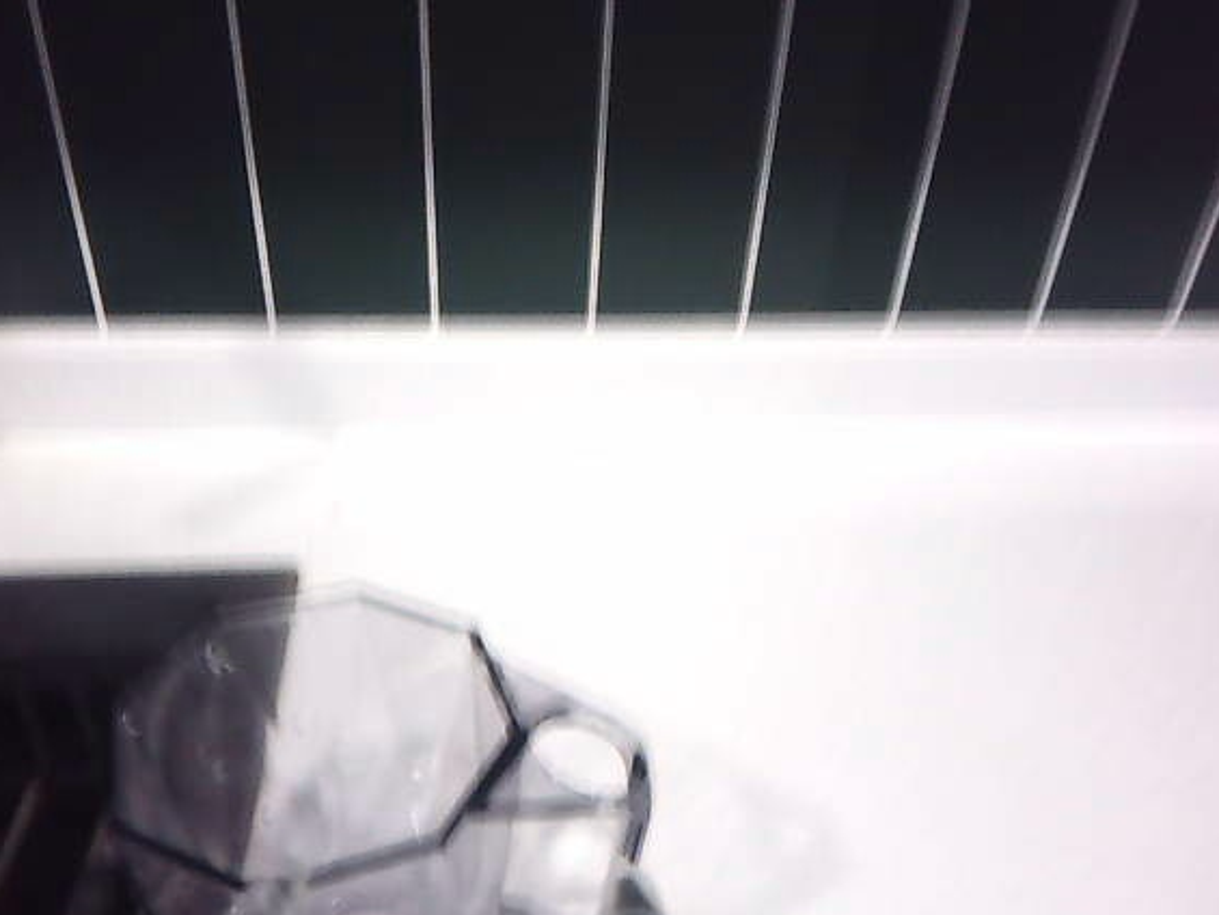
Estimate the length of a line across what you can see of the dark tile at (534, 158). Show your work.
Real size: about 7.0 cm
Edge pixels: (436, 158), (592, 158)
Size in the image = 592 - 436 = 156 px
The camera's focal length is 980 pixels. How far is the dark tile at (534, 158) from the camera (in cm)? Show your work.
Distance = focal length * real size / size in the image = 980 * 7.0 / 156 = 44.0 cm
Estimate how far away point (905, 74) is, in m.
0.439
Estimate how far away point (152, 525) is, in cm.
42.3
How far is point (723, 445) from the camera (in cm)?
50.1
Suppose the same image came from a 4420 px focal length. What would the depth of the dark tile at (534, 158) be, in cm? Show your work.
Distance = focal length * real size / size in the image = 4420 * 7.0 / 156 = 198.3 cm
